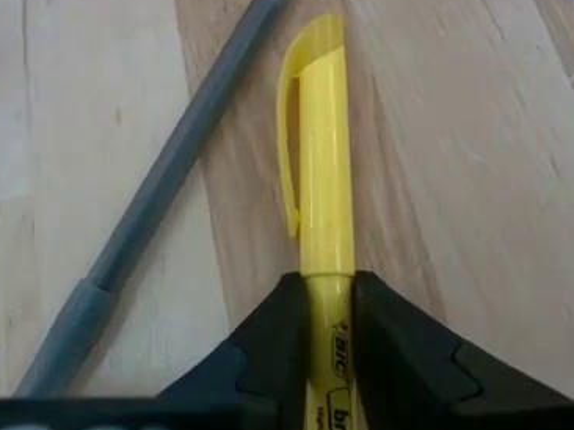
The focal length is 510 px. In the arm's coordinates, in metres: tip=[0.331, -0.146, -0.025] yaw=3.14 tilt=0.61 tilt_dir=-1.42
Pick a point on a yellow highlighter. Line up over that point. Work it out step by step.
Yellow highlighter: at (317, 162)
Spot straight below the gripper: (336, 302)
Gap right in the image ≈ -0.002 m
Gap up in the image ≈ 0.026 m
Image right, in the arm's axes = (cos(yaw), sin(yaw)) = (cos(3.14), sin(3.14)) = (-1.000, 0.002)
Image up, in the arm's axes = (-sin(yaw), cos(yaw)) = (-0.002, -1.000)
Move = gap right · image right + gap up · image up = -0.002 · (-1.000, 0.002) + 0.026 · (-0.002, -1.000) = (0.002, -0.026) m
New position = tip + move = (0.331, -0.146) + (0.002, -0.026) = (0.333, -0.172) m
Distance to move = √(0.002² + (-0.026)²) = 0.026 m
Lined up to begin with (within 0.02 m)? 0.026 ≥ 0.02, so no
